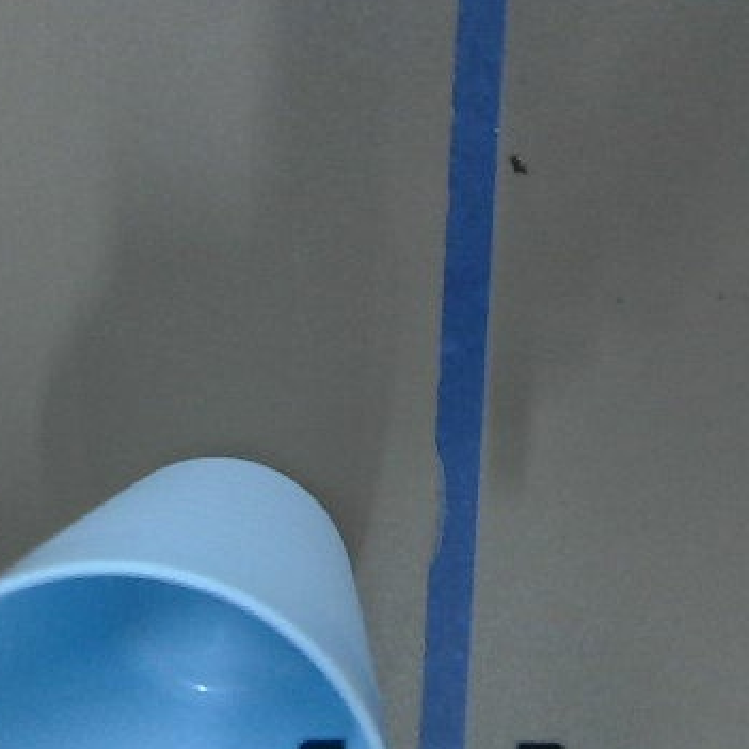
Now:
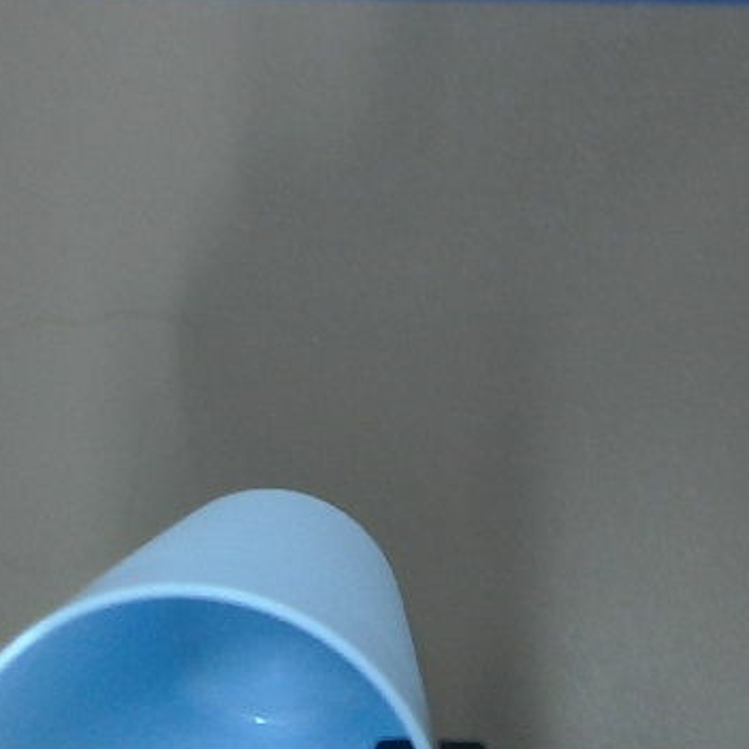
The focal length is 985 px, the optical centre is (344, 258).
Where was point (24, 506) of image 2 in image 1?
out of view
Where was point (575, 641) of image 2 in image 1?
[234, 360]
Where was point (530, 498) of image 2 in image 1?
[178, 194]
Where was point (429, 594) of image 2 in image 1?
[66, 314]
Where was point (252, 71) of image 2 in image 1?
out of view
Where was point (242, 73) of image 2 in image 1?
out of view
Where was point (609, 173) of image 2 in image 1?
out of view
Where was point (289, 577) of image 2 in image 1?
moved
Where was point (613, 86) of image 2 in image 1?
out of view
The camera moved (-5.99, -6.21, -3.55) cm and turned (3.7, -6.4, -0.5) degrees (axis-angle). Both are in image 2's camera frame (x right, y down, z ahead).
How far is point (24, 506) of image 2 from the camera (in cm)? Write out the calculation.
In image 1: out of view, so can't triangulate
Estimated depth ≈ 27.6 cm
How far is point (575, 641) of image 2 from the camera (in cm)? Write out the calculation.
In image 1: (234, 360)
Lens distortion: small
Without the rotation = (234, 360) rotated by (-3.7, 6.4, 0.5) degrees = (343, 424)
Parallax in x = 343 - 575 = -232 px
Pixels from centre = 343 - 344 = -1 px
Depth = (focal length × move right - pixels from centre × move ahead) / parallax = (985 × (-5.99) - (-1) × (-3.55)) / (-232) = (-5900.15 - 3.55) / (-232) = -5903.7 / (-232) = 25.4 cm
